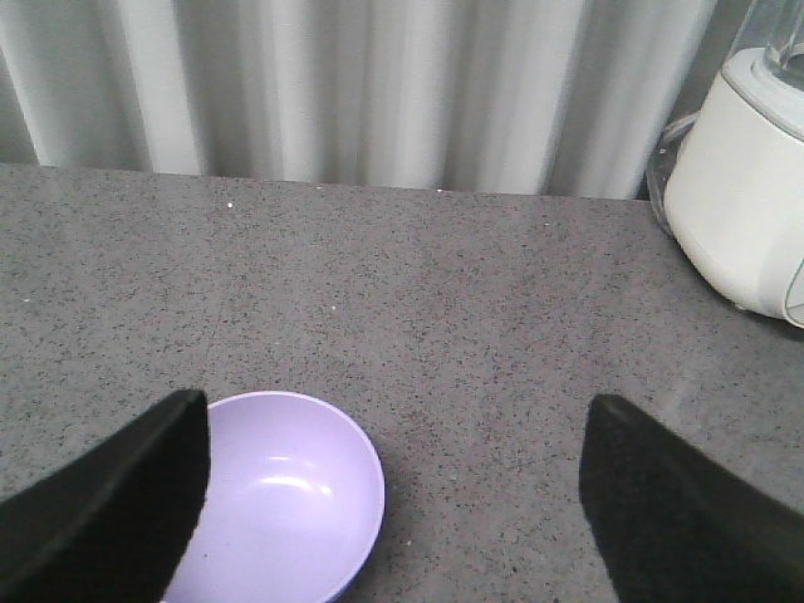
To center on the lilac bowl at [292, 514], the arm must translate left.
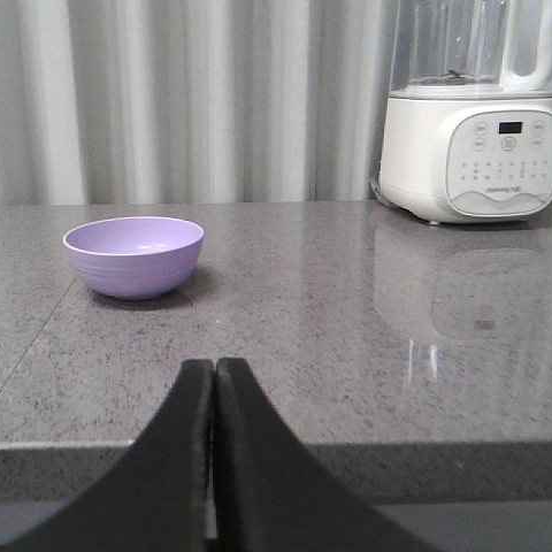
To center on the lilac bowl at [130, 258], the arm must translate left.
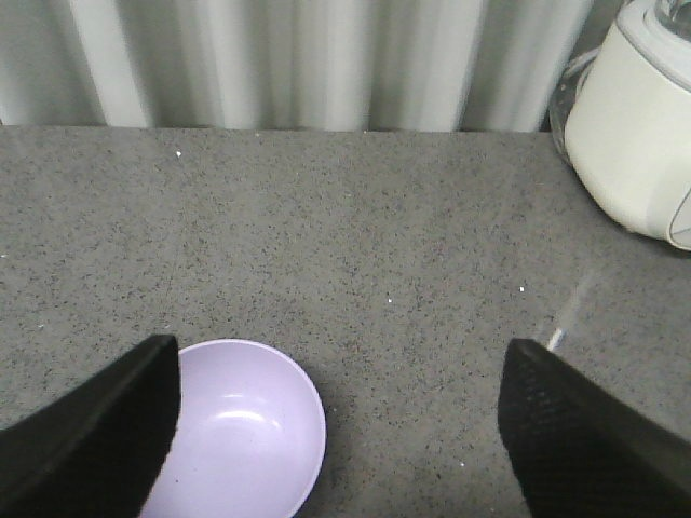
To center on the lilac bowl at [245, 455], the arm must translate left.
